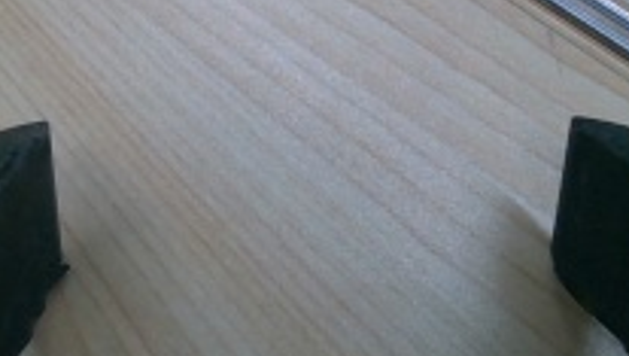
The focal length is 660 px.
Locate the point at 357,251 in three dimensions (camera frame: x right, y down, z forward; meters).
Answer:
(0.006, 0.011, 0.104)

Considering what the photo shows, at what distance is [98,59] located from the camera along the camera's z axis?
11.4cm

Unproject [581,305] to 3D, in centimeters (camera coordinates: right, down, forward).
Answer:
(3.7, 1.8, 9.9)

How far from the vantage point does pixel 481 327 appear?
0.10 m

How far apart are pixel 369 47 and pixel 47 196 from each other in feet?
0.21

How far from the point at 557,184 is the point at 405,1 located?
42mm

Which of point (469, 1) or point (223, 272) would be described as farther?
point (469, 1)

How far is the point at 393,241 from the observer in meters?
0.11

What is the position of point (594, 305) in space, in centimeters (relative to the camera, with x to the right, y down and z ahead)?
(3.5, 1.6, 9.0)

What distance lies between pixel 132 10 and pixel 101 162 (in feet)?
0.10

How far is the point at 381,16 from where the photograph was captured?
123 millimetres

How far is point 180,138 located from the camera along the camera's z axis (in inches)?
4.30

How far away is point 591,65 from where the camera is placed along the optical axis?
12.2cm

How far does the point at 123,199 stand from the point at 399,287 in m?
0.04

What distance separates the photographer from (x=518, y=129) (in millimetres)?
115

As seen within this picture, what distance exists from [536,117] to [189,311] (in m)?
0.07

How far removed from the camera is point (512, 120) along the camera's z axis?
0.12 metres

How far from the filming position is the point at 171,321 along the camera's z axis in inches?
3.84

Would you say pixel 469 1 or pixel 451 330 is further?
pixel 469 1

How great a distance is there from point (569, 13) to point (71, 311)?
102 mm

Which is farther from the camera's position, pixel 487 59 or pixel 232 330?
pixel 487 59
